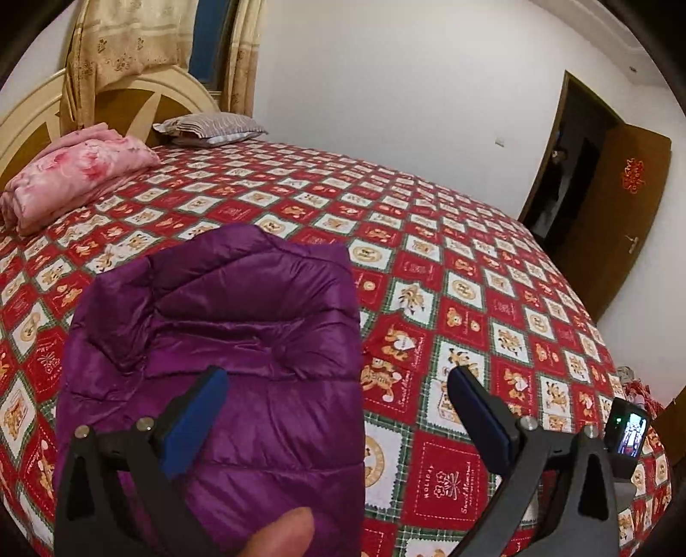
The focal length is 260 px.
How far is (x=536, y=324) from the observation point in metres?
0.42

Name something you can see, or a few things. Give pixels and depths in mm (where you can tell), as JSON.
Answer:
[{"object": "striped pillow", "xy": [210, 129], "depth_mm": 984}, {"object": "open doorway", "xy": [570, 167]}, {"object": "folded pink quilt", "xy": [73, 176]}]

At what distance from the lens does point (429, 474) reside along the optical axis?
0.19m

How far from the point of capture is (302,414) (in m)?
0.15

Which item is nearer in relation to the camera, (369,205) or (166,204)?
(166,204)

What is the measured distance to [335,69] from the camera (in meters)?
1.56

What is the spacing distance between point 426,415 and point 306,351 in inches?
6.23

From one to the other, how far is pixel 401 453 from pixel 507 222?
117.1 cm

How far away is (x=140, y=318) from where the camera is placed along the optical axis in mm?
161

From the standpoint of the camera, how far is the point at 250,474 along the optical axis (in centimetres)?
11.3

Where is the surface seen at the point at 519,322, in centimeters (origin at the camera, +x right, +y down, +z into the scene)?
(35.5, 5.8, 41.5)

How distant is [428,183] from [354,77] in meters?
1.28

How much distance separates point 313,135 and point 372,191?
156.9 centimetres

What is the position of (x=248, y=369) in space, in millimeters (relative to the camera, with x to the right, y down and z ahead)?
(-58, 52, 165)

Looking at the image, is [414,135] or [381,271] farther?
[414,135]

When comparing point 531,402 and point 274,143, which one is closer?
point 531,402

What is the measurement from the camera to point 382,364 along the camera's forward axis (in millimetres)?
289

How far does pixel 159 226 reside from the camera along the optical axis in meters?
0.43
